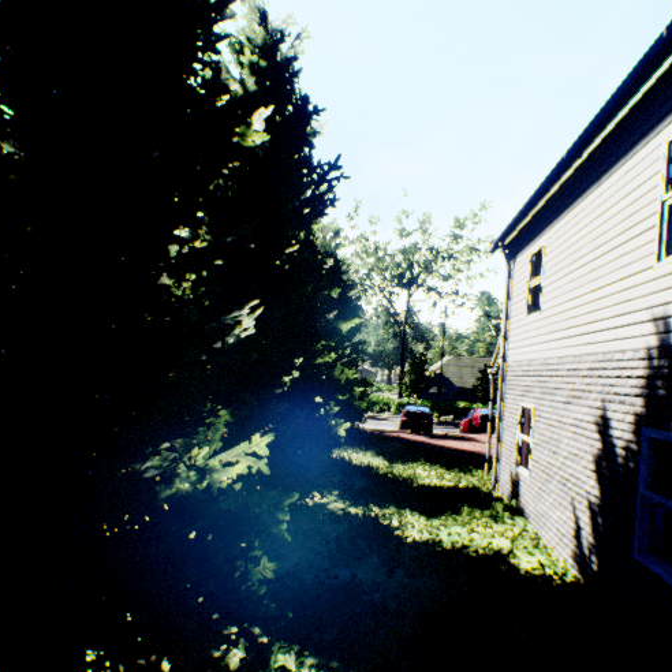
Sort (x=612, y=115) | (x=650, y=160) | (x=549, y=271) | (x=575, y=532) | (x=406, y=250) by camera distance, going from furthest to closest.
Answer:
1. (x=406, y=250)
2. (x=549, y=271)
3. (x=575, y=532)
4. (x=612, y=115)
5. (x=650, y=160)

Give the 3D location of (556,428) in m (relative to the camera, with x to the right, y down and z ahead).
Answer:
(4.02, 1.72, 7.87)

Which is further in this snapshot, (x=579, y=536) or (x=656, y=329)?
(x=579, y=536)

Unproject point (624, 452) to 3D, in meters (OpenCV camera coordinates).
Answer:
(3.75, 1.54, 5.58)

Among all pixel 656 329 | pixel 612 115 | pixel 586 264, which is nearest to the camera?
pixel 656 329

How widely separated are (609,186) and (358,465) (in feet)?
36.4

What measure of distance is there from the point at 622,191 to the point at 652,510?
433cm

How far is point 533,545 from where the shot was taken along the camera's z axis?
742 cm

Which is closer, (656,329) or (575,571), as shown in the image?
(656,329)

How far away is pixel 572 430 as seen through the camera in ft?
23.5

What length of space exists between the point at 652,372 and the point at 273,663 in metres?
5.99

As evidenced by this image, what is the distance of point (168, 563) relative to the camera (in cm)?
424

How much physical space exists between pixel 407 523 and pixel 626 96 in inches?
332

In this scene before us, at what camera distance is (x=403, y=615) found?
19.9 ft

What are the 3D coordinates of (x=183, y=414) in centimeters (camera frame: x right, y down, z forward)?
(-148, 78, 417)

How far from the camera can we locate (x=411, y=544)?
27.5 ft

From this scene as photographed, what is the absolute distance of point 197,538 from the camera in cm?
456

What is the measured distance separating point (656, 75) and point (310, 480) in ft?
28.0

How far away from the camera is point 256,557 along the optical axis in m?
4.02

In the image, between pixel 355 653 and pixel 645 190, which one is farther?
pixel 645 190

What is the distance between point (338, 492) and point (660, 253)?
31.3 ft

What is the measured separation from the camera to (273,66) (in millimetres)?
10949

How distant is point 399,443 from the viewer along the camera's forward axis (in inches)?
659
